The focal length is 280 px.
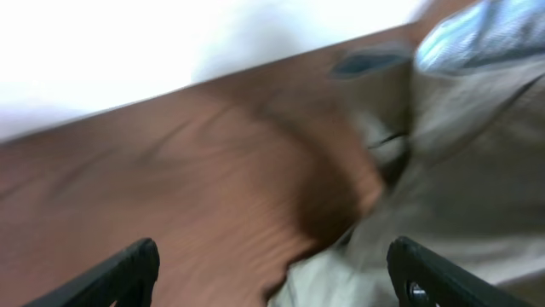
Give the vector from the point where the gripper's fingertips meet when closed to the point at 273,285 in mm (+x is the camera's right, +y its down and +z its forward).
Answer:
(-1, 143, 278)

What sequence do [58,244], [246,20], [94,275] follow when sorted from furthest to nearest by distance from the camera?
[246,20], [58,244], [94,275]

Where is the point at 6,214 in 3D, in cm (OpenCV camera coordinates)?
(-31.1, 7.0, 31.8)

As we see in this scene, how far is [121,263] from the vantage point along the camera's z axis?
0.071 meters

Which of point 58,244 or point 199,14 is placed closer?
point 58,244

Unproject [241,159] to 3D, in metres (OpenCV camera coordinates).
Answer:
(-0.054, 0.009, 0.449)

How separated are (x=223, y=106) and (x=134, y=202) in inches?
8.45

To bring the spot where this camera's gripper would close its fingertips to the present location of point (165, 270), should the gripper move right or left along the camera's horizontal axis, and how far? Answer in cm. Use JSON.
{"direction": "left", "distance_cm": 13.5}

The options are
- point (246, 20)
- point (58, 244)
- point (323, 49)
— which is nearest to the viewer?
point (58, 244)

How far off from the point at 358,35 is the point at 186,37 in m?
0.488

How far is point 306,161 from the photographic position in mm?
488

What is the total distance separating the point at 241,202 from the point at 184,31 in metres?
0.259

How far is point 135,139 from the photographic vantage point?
0.410m

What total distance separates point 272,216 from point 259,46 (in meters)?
0.310

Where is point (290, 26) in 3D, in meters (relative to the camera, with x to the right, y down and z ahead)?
(0.030, -0.240, 0.517)

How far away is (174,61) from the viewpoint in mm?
426

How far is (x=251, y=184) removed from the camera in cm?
43.4

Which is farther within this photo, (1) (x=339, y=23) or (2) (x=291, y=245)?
(1) (x=339, y=23)

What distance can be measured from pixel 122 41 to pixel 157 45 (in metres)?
0.047

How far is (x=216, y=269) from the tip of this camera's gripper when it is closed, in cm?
29.9

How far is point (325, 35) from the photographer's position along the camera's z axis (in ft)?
2.031

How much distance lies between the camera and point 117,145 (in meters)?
0.396

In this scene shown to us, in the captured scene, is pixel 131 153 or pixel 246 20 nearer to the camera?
pixel 131 153

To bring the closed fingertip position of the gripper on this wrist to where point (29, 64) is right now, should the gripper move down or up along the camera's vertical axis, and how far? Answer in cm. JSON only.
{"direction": "up", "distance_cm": 13.4}

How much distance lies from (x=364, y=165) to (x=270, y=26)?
307 mm

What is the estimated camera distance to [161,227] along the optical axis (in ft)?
1.191

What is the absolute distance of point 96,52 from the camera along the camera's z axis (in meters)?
0.338
